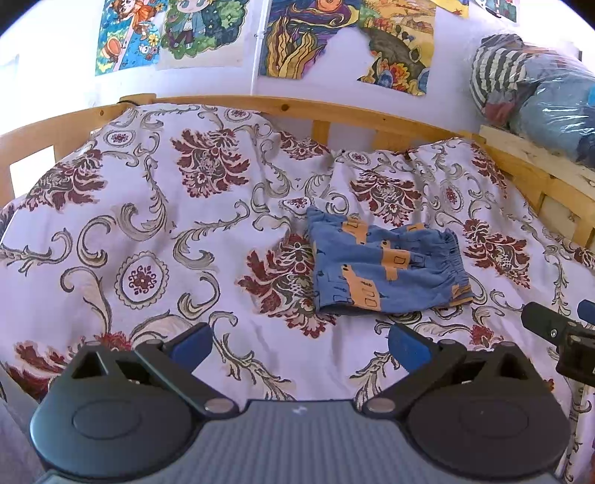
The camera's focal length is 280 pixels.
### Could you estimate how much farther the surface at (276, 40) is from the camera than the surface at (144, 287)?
By about 338 mm.

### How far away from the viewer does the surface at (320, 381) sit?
Looks like 222 mm.

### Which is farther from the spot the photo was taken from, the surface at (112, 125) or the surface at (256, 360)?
It would be the surface at (112, 125).

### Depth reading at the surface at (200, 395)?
That's 62 mm.

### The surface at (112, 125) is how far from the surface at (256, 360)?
That's roughly 533 mm.

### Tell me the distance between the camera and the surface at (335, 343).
Close to 262 mm.

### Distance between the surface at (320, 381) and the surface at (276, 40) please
830 mm

